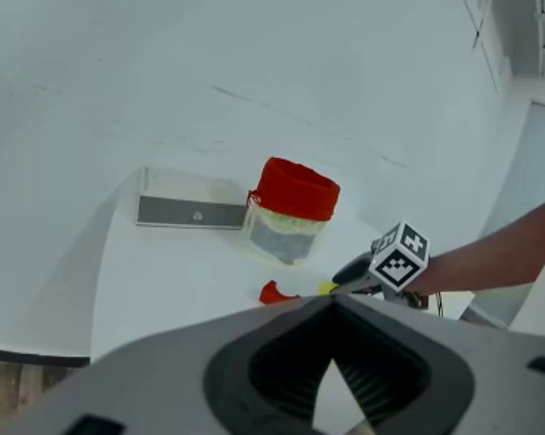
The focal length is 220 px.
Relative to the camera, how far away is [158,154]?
1.774 feet

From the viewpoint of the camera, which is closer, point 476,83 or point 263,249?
point 263,249

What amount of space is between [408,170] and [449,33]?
80.7 centimetres

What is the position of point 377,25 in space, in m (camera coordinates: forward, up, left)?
(0.554, 0.684, -0.334)

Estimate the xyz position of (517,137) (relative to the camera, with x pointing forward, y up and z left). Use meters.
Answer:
(1.292, 0.766, -2.443)

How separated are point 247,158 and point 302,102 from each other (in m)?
0.237

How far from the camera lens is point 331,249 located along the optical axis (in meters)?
0.609

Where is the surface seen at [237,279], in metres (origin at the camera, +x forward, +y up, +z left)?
(0.410, -0.111, 0.065)

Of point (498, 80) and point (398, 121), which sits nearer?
point (398, 121)

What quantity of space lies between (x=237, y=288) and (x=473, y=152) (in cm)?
204.0

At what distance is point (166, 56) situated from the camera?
43.4cm

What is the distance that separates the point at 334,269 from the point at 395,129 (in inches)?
27.98

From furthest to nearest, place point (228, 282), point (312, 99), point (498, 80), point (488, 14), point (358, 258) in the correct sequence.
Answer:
point (498, 80), point (488, 14), point (312, 99), point (358, 258), point (228, 282)

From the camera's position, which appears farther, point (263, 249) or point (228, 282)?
point (263, 249)

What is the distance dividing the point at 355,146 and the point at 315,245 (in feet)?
1.580

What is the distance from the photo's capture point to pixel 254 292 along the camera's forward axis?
15.42 inches

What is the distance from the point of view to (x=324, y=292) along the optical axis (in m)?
0.426

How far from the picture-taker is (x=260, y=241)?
0.487m

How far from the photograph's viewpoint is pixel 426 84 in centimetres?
77.1

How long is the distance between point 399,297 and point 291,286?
200 millimetres

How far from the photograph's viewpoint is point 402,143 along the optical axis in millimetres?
886

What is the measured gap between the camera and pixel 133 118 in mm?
476

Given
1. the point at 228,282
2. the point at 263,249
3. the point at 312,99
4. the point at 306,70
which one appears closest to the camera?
the point at 228,282
